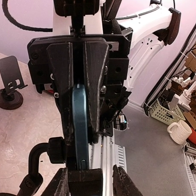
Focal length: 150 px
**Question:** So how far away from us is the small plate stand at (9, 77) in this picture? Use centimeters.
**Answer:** The small plate stand at (9, 77) sits about 35.5 centimeters away.

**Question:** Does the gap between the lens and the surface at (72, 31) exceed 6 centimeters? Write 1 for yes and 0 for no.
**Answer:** 1

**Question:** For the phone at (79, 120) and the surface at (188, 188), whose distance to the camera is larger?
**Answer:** The surface at (188, 188) sits farther back.

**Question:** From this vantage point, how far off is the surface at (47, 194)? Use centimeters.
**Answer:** Around 6.0 centimeters.

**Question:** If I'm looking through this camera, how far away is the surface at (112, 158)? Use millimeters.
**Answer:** 421 millimeters.

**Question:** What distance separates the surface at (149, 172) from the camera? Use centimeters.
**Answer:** The surface at (149, 172) sits about 43.6 centimeters away.

